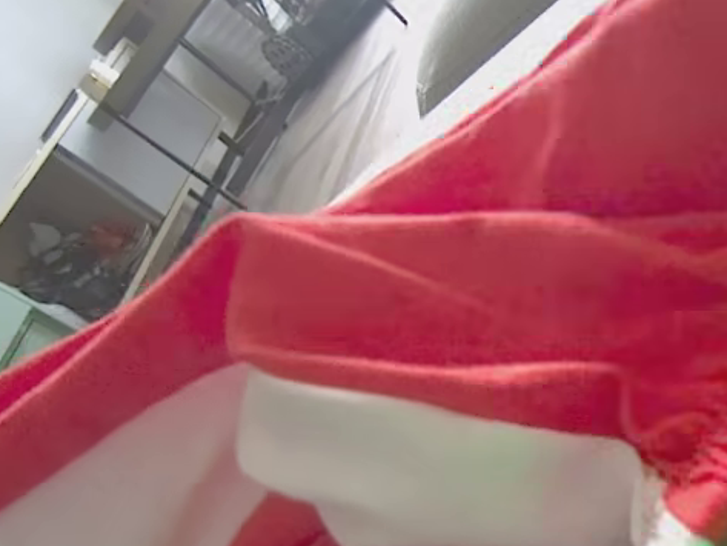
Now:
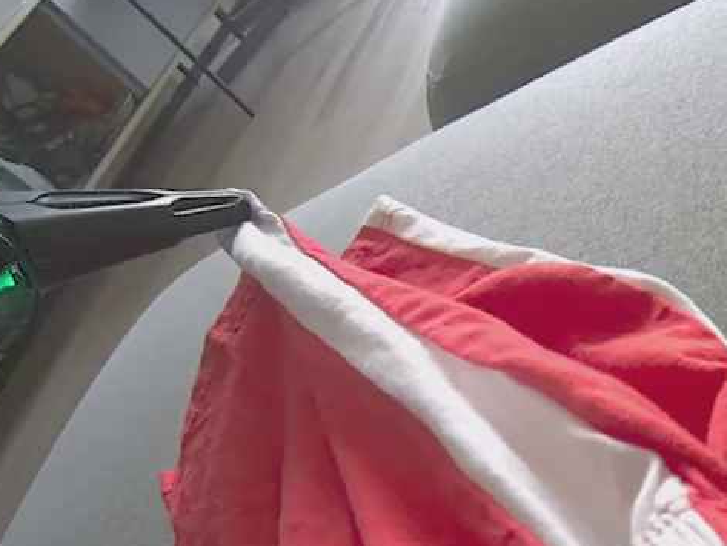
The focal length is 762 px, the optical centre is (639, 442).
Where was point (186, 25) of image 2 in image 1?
[193, 151]
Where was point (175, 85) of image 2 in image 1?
[190, 211]
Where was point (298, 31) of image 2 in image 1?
[299, 138]
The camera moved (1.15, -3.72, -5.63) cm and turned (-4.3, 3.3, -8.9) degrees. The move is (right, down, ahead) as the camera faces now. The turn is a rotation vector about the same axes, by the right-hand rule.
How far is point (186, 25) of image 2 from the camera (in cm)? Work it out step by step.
Same point in image 1: (193, 151)
Lens distortion: too large to triangulate
Depth by eye ≈ 214.3 cm
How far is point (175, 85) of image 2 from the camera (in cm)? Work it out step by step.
Same point in image 1: (190, 211)
Lens distortion: too large to triangulate
Depth by eye ≈ 242.8 cm
